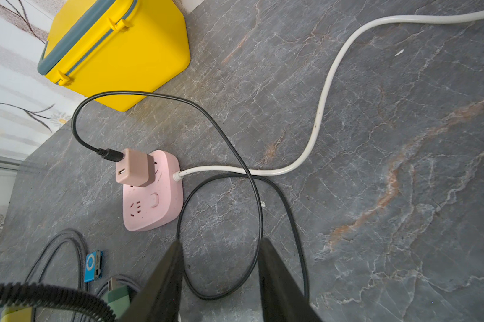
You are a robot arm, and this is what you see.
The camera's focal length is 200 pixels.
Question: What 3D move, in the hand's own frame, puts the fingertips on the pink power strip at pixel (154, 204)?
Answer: 8.5 centimeters left, 10.4 centimeters down, 14.0 centimeters forward

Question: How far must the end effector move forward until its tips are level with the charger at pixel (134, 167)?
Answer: ~15.5 centimeters

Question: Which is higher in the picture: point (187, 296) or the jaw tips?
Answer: the jaw tips

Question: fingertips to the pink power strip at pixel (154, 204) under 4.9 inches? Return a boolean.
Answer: false

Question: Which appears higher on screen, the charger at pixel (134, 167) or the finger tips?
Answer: the charger at pixel (134, 167)

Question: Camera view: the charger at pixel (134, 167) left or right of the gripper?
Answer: left

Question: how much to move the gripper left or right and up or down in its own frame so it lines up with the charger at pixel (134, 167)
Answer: 11.0 centimeters left, 5.9 centimeters down

